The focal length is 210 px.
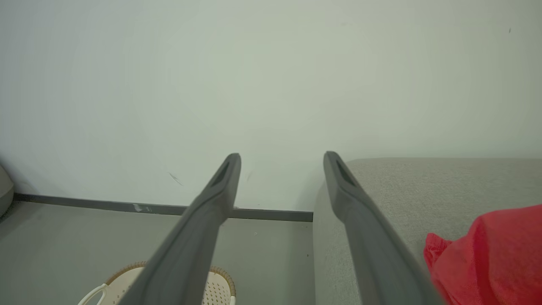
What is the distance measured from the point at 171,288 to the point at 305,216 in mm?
692

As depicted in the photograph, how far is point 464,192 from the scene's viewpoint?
302 millimetres

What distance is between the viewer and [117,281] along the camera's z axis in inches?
17.54

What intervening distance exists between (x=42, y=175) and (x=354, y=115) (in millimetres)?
1167

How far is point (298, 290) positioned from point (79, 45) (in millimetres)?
840

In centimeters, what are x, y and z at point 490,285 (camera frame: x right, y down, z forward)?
(17.2, 10.5, 15.6)

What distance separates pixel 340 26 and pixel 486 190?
0.371 metres

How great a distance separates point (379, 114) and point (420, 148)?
143mm

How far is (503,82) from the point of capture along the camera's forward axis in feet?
1.343

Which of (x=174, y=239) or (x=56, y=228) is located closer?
(x=174, y=239)

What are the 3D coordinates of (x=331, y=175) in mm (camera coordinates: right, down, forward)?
(27, 10, 94)

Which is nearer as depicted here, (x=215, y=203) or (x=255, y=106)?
(x=215, y=203)

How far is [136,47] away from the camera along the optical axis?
0.497m

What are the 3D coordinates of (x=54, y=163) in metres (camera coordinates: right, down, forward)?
(-0.814, 0.043, 0.757)

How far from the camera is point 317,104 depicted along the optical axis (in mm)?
501

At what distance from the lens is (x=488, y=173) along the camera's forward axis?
1.097ft

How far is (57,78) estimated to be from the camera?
57.2 centimetres

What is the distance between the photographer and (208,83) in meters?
0.517

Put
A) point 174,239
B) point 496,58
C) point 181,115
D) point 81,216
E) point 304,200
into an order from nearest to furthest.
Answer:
point 174,239, point 496,58, point 181,115, point 304,200, point 81,216

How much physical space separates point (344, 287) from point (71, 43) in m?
0.790

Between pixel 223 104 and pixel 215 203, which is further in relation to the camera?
pixel 223 104

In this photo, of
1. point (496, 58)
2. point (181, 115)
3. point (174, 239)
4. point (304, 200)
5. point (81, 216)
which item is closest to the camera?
point (174, 239)

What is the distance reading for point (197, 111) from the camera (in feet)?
1.843
